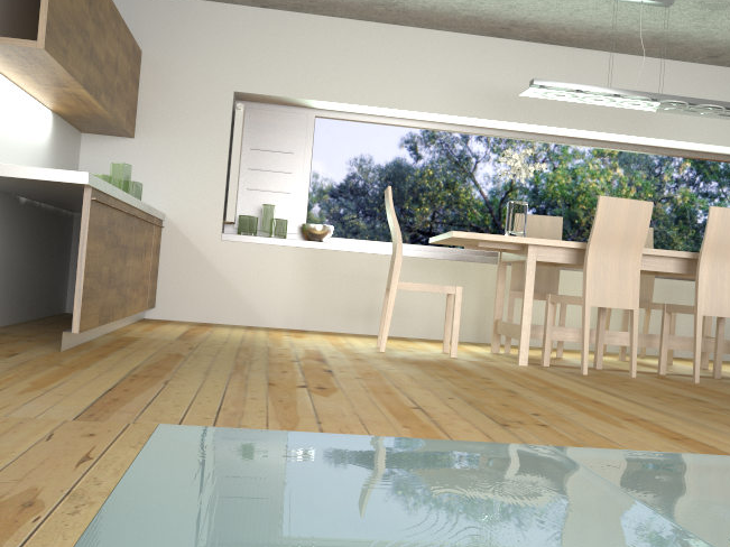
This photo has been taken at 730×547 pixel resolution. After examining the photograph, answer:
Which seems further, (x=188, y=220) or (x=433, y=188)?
(x=433, y=188)

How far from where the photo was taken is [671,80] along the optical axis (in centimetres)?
805

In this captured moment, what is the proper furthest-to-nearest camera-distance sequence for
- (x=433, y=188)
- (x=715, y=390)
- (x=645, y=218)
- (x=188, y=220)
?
(x=433, y=188)
(x=188, y=220)
(x=645, y=218)
(x=715, y=390)

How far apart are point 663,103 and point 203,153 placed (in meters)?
3.44

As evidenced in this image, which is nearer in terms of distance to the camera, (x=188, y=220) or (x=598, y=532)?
(x=598, y=532)

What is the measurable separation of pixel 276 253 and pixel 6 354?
11.8 feet

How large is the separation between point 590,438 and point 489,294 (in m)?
4.86

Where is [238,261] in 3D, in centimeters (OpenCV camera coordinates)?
(-97, -9, 771)

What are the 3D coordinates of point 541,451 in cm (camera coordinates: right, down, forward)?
(49, 50, 276)

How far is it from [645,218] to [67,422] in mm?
3839

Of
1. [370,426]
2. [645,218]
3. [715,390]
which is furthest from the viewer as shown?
[645,218]

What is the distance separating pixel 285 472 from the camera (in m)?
2.22

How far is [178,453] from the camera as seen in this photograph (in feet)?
7.73

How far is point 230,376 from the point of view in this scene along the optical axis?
13.4ft

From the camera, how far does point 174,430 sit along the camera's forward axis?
2662 millimetres

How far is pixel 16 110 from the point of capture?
18.6 feet

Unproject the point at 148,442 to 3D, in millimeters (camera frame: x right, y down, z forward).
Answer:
(-525, 411, 2474)

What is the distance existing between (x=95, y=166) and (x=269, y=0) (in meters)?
1.80

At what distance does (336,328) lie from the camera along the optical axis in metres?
7.79

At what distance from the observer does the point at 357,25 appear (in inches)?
307

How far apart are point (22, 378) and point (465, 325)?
4.78 meters

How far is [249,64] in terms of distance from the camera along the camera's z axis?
7715 millimetres
